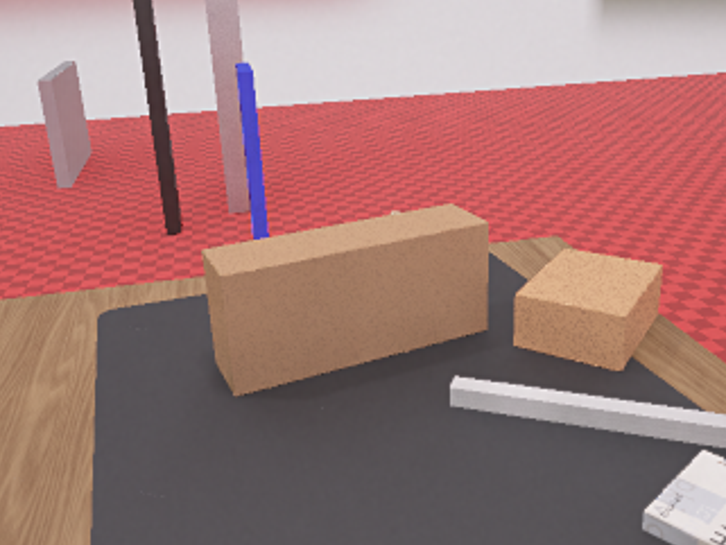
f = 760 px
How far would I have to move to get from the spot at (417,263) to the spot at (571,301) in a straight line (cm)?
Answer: About 9.8 centimeters
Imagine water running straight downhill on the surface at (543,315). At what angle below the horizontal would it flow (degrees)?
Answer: About 90 deg
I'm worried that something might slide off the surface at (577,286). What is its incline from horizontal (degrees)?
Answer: About 0 deg
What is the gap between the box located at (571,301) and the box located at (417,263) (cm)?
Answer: About 2.5 centimeters
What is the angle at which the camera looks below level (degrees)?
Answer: About 23 deg
